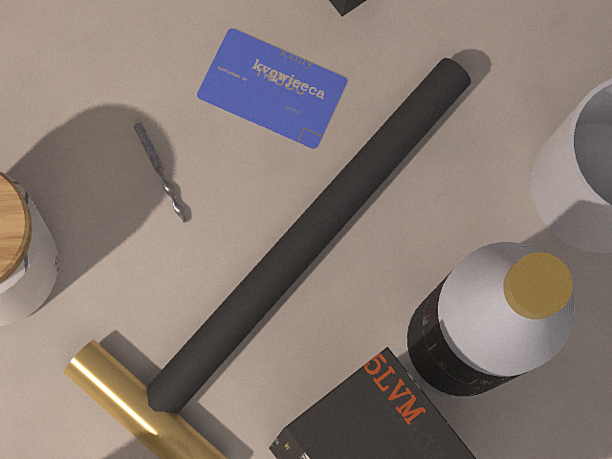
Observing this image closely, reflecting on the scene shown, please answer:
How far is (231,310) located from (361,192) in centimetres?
11.0

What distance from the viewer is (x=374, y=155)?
76.3 cm

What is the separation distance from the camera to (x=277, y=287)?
2.430 feet

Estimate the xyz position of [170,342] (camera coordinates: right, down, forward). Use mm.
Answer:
(-84, 70, 751)

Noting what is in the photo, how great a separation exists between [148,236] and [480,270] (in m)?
0.243

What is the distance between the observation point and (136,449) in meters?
0.734

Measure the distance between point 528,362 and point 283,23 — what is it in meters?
0.308

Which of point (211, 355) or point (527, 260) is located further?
point (211, 355)

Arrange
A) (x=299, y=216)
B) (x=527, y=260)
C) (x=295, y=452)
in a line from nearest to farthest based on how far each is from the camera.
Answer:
(x=527, y=260)
(x=295, y=452)
(x=299, y=216)

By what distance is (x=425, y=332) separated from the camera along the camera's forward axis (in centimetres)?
68.5

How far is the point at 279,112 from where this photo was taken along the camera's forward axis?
790 millimetres

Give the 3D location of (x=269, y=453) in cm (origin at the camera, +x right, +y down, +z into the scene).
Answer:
(-2.2, 13.7, 74.0)

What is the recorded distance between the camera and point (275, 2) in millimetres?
809

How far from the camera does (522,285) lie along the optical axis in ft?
1.861

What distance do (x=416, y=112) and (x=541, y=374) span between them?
18.4cm

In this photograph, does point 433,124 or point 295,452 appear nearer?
point 295,452

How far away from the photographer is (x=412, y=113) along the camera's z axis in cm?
77.1

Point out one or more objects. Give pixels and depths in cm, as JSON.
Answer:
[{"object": "card", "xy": [272, 88], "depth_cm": 79.4}, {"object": "hammer", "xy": [260, 285], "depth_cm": 73.8}]
